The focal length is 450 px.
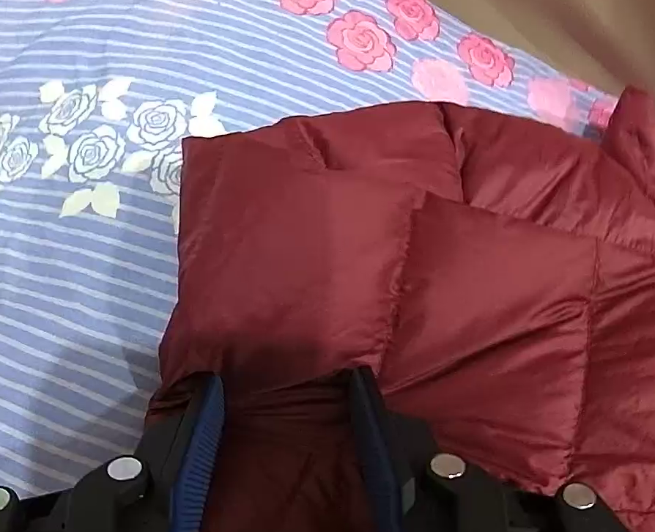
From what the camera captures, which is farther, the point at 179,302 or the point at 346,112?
the point at 346,112

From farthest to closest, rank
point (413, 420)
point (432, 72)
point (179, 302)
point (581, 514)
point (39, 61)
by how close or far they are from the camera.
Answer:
1. point (432, 72)
2. point (39, 61)
3. point (179, 302)
4. point (413, 420)
5. point (581, 514)

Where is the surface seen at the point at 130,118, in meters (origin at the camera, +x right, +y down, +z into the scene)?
(-0.072, -0.055, 0.150)

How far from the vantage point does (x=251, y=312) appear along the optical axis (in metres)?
0.119

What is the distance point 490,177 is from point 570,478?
107 millimetres

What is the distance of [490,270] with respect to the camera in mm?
135

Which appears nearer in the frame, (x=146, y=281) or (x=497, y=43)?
(x=146, y=281)

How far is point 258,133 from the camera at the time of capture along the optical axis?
0.150 metres

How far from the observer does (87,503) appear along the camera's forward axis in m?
0.062

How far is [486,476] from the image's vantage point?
7.5cm

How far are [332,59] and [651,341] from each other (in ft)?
0.565

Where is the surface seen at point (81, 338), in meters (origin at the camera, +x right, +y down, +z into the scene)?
(-0.068, 0.020, 0.111)

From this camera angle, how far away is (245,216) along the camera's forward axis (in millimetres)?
127

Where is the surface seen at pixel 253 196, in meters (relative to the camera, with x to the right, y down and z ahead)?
(-0.021, -0.020, 0.129)

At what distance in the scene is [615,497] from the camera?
4.31 inches

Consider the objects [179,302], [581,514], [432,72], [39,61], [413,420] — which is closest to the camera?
[581,514]

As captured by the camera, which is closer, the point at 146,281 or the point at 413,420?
the point at 413,420

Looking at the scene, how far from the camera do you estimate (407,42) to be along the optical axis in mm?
201

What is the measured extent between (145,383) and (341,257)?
0.064 metres

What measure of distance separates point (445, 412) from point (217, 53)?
0.510ft

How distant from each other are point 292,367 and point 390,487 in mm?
49

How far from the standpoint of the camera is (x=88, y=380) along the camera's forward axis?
0.105 m

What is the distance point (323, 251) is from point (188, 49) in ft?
0.350
